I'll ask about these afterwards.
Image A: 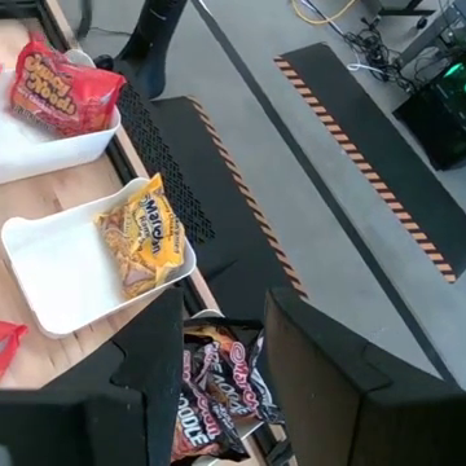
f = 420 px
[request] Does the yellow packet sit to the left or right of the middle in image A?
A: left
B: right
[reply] A
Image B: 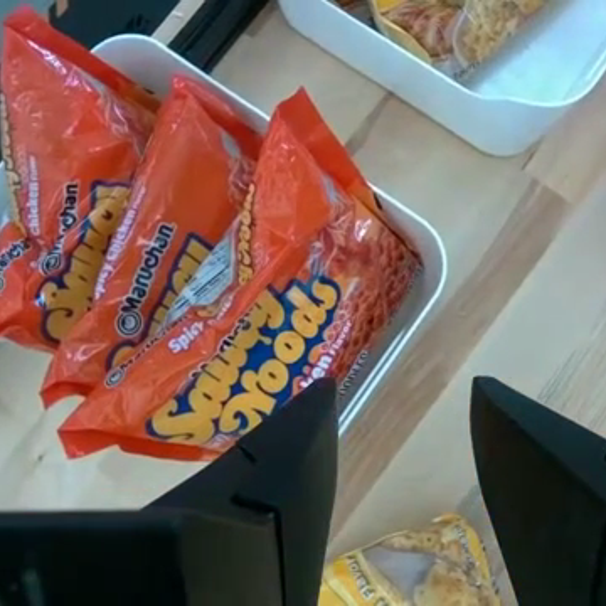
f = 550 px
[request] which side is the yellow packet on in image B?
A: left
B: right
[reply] B
